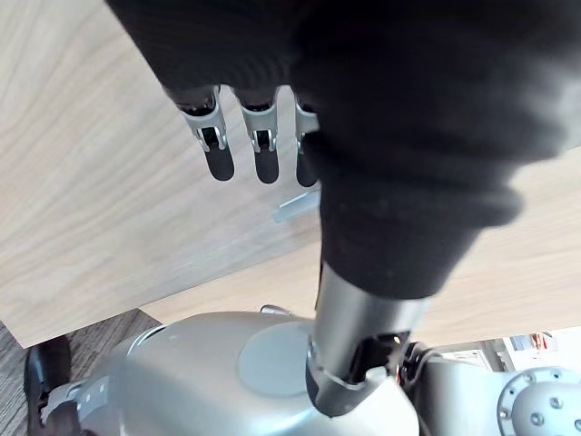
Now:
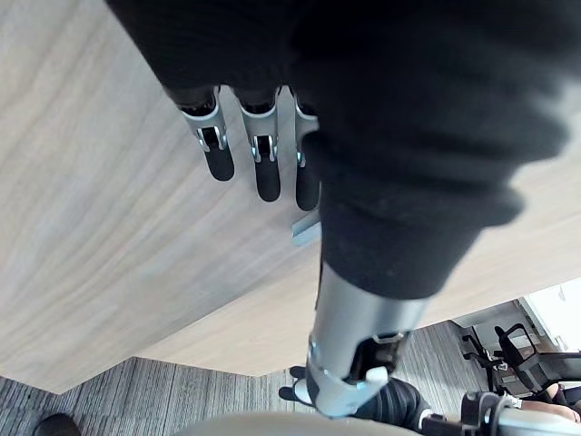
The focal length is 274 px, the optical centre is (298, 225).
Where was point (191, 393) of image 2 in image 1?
hidden
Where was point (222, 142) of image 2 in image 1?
on the gripper
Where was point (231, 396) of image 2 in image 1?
hidden
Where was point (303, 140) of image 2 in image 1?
on the gripper
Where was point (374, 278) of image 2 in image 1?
on the gripper
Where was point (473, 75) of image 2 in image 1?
on the gripper
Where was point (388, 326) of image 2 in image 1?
on the gripper
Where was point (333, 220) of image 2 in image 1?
on the gripper
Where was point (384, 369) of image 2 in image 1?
on the gripper
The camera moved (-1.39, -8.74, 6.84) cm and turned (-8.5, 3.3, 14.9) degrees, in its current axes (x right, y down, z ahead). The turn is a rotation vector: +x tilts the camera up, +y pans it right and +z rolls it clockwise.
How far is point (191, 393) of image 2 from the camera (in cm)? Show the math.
Same point in image 1: hidden, so can't triangulate
Depth ≈ 68.0 cm
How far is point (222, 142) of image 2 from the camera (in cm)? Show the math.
Same point in image 1: it moves with the camera, so can't triangulate
Depth ≈ 14.4 cm
